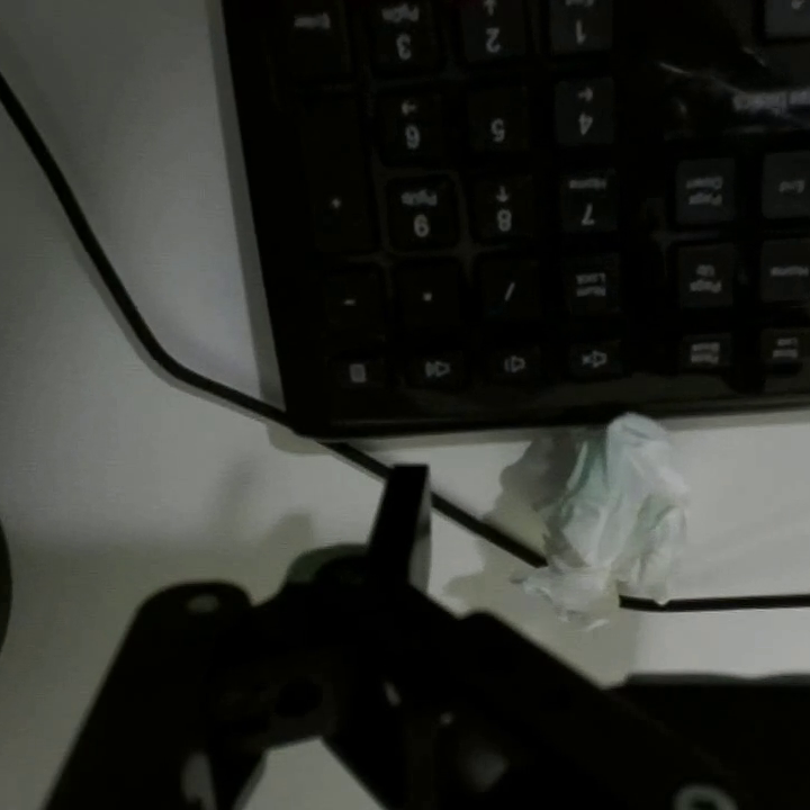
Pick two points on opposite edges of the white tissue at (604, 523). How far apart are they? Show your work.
Real size ≈ 4.9 cm
Edge pixels: (603, 621), (605, 429)
Size in the image = √((605 - 603)² + (621 - 429)²) = 192 px
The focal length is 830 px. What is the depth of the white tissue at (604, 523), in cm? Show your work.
Distance = focal length · real size / size in the image = 830 · 4.9 / 192 = 21.2 cm
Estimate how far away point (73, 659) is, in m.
0.267
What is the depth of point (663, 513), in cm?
20.2
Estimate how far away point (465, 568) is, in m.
0.251
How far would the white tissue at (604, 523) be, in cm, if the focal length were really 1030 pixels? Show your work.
Distance = focal length · real size / size in the image = 1030 · 4.9 / 192 = 26.3 cm
